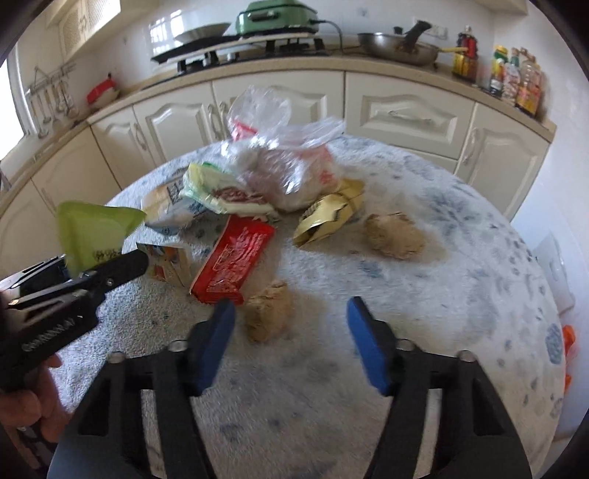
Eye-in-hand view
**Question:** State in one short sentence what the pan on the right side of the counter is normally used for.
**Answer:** It is used for cooking food.

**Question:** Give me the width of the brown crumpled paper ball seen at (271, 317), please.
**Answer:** 3.4 cm

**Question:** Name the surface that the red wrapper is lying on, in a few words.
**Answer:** A patterned tablecloth

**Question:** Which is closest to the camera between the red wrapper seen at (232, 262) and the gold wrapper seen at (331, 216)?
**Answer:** the gold wrapper

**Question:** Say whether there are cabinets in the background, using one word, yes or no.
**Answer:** Yes

